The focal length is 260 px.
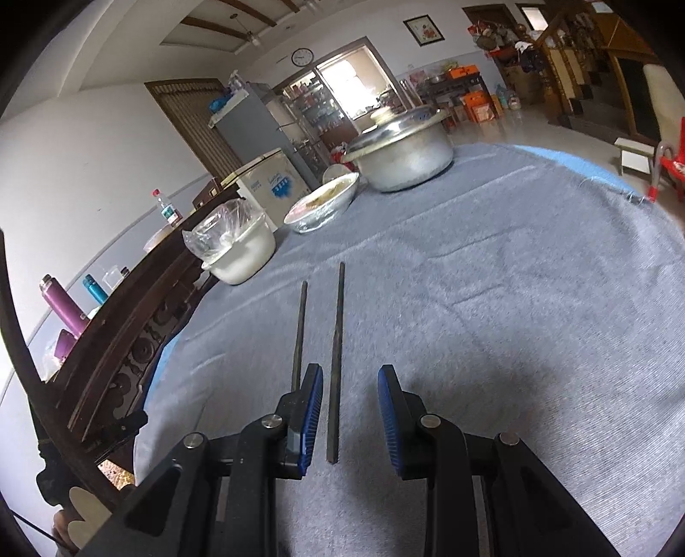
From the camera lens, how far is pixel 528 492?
1.83 inches

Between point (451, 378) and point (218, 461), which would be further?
point (451, 378)

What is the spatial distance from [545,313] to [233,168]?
314.9cm

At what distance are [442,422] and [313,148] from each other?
368.1 cm

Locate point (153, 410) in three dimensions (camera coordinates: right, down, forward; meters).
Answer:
(-0.351, 0.196, 0.353)

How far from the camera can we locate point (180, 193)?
5.846 ft

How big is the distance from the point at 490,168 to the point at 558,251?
229 millimetres

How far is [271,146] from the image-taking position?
249.6 cm

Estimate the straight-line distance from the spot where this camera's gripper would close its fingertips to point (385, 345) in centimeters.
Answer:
8.2

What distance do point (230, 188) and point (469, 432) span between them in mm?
1044

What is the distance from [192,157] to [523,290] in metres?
2.832

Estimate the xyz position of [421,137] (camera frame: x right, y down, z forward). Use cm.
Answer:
(11.7, -25.9, 34.5)

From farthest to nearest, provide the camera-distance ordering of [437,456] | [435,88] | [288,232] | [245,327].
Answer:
[435,88] → [288,232] → [245,327] → [437,456]

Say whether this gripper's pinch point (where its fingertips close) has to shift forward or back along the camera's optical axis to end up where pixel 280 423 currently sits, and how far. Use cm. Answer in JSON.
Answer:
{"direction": "back", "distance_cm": 5.2}

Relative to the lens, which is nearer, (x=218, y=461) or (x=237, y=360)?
(x=218, y=461)

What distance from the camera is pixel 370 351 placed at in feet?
0.686

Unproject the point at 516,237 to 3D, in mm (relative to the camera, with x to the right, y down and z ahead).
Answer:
(158, -60, 203)

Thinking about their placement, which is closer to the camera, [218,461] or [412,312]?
[218,461]

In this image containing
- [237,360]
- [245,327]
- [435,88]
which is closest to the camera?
[237,360]

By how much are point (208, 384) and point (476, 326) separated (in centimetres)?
32.7

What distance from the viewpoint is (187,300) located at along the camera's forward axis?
0.618 metres

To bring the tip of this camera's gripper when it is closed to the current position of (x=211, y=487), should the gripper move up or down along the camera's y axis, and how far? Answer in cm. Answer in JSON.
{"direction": "down", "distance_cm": 1.9}

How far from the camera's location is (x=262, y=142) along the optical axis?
2458 millimetres

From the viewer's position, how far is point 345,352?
223mm

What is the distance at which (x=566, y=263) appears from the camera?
154 mm

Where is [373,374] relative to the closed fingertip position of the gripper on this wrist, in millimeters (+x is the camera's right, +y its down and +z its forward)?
(19, 18, 62)

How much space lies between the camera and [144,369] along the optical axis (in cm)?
45.7
